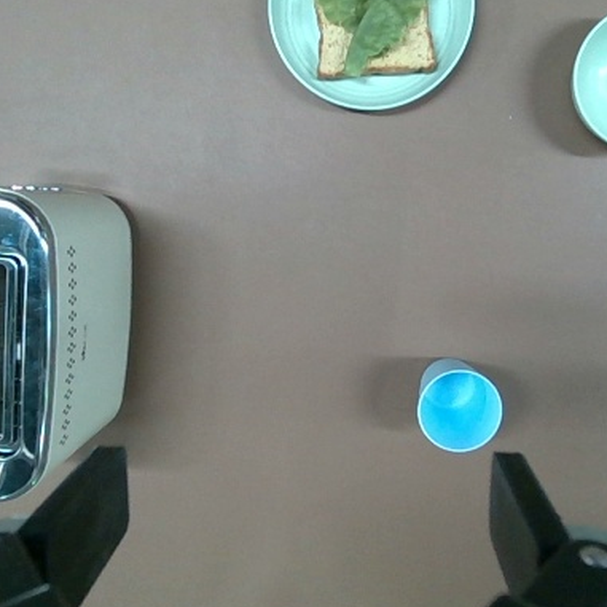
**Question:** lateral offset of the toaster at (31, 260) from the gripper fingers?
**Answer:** 23.1 centimetres to the left

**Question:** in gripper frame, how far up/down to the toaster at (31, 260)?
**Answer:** 2.9 centimetres up

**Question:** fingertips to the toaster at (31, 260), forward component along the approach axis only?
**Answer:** 30.5 centimetres

